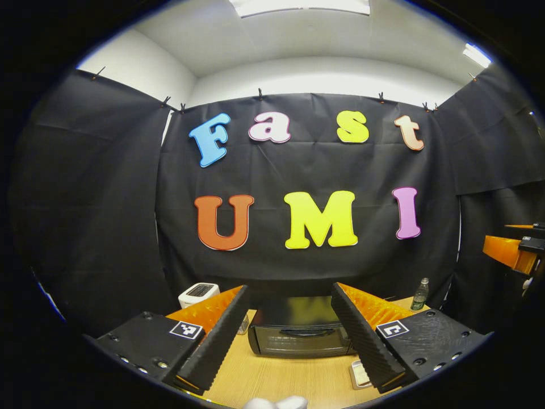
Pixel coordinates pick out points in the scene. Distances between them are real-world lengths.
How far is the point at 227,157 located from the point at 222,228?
17.01 inches

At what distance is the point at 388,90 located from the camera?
0.91 metres

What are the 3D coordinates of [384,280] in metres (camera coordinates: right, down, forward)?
(0.555, 0.442, 0.712)

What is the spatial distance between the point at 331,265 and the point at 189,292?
649 mm

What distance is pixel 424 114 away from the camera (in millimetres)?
773

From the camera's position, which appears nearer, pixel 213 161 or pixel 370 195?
pixel 370 195

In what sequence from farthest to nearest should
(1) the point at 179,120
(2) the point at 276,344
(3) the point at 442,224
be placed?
(1) the point at 179,120 > (3) the point at 442,224 > (2) the point at 276,344

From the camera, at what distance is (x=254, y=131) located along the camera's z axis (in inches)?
37.27

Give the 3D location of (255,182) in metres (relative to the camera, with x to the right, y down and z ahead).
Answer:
(-0.086, -0.128, 0.906)

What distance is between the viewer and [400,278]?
701 millimetres

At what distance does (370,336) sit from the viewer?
0.179 ft

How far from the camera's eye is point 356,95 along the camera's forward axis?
0.94 m

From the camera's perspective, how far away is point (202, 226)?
87.4 cm

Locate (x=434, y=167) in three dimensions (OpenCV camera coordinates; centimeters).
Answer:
(94.7, -26.2, 73.5)

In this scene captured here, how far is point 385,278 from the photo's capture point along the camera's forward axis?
712 millimetres

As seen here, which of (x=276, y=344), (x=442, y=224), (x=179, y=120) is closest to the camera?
(x=276, y=344)

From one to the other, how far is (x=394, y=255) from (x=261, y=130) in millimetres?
1036

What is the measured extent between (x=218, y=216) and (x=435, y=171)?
1270 mm

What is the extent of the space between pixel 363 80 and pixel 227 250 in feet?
5.29

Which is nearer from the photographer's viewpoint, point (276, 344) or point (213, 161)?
point (276, 344)

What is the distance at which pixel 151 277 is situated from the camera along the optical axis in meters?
0.75

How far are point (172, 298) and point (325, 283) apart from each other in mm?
880
